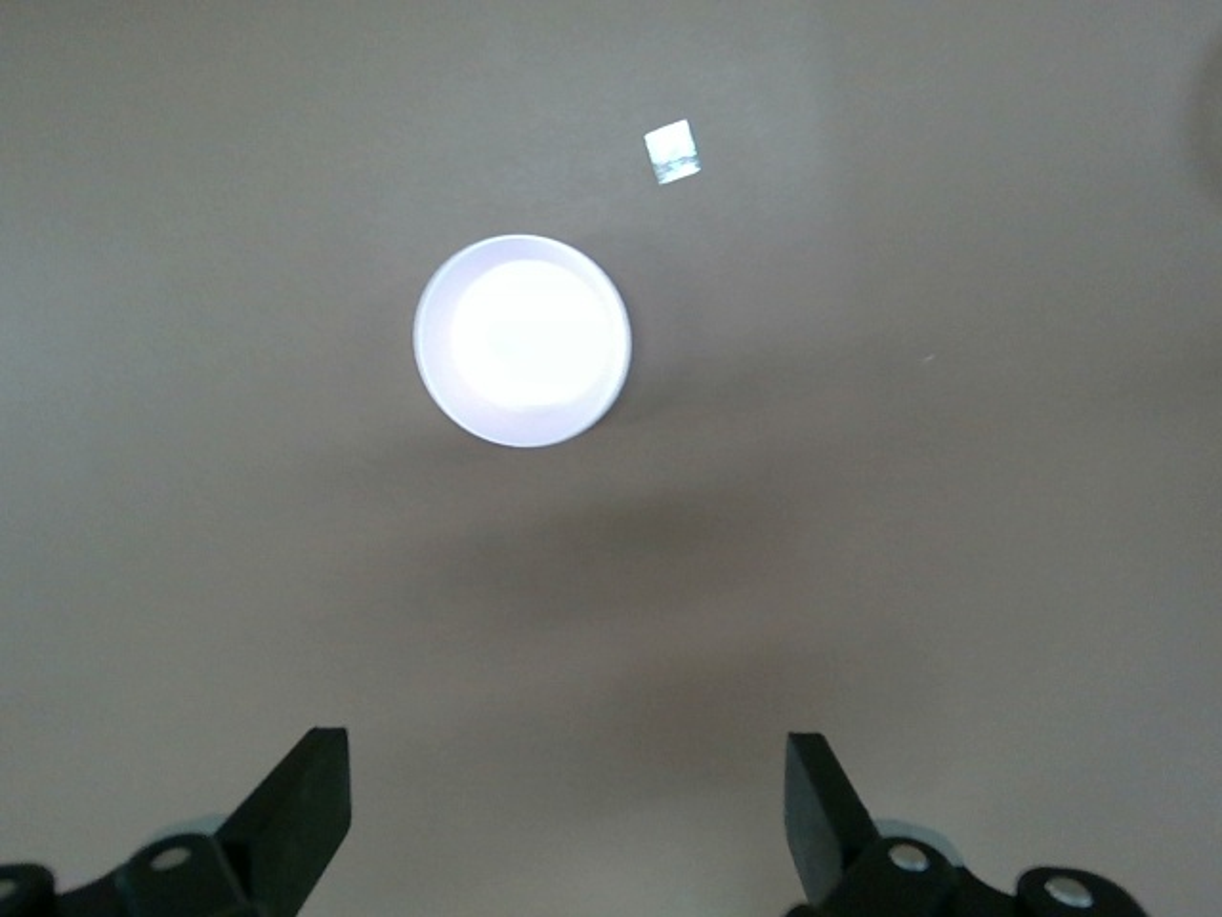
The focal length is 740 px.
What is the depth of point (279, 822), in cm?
11.9
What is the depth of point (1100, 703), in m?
0.54
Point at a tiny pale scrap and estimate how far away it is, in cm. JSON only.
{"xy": [671, 148], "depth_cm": 43.0}
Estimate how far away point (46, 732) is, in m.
0.52
